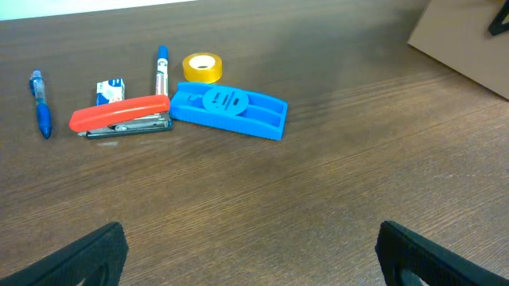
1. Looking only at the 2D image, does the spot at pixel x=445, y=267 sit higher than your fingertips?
no
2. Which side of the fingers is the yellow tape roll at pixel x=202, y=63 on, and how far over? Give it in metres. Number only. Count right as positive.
-0.074
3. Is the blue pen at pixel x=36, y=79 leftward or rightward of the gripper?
left
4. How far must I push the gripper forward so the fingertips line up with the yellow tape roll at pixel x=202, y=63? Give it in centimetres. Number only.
30.5
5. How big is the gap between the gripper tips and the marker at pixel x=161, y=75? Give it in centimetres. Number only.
30.8
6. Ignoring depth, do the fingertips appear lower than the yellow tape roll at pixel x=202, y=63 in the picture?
yes
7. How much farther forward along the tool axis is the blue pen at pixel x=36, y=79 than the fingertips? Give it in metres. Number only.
0.264
